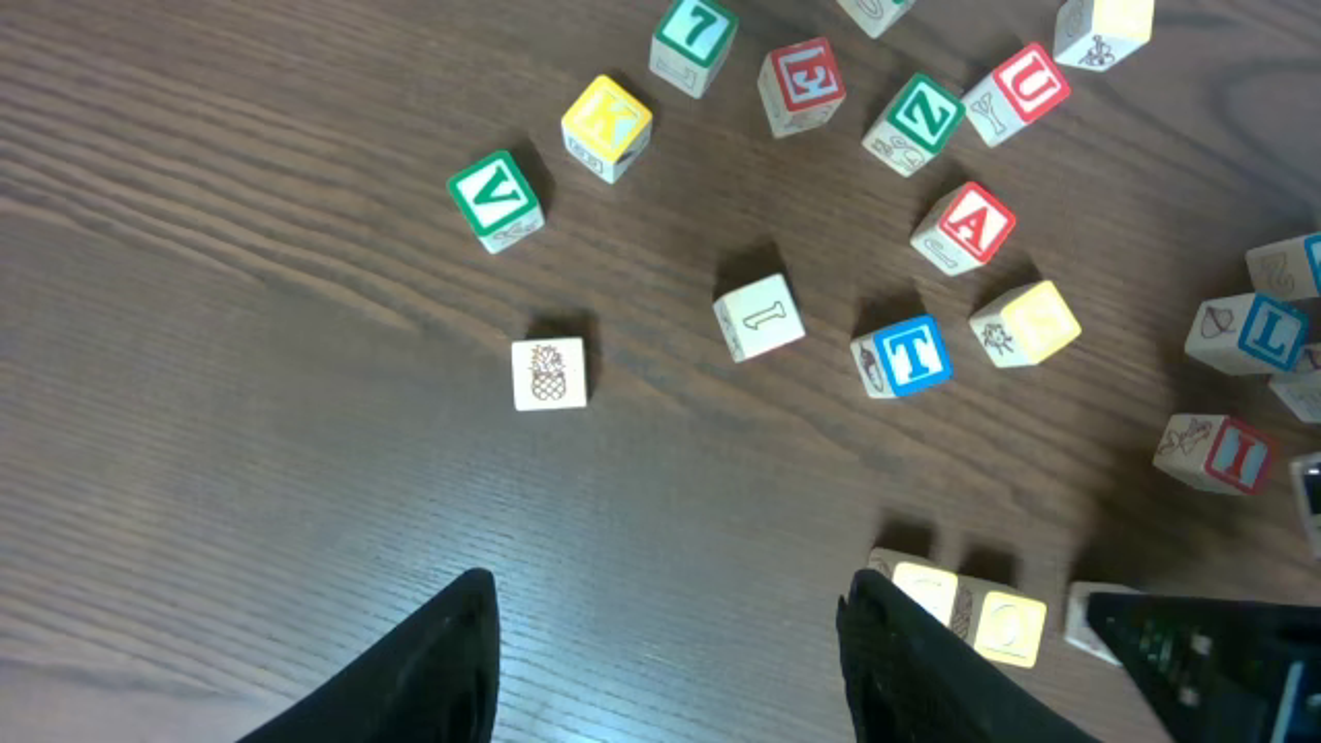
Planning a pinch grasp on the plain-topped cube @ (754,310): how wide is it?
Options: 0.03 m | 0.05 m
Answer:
0.03 m
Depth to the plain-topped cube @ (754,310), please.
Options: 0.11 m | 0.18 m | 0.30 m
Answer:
0.30 m
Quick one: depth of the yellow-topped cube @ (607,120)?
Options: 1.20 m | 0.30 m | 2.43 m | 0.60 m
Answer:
0.30 m
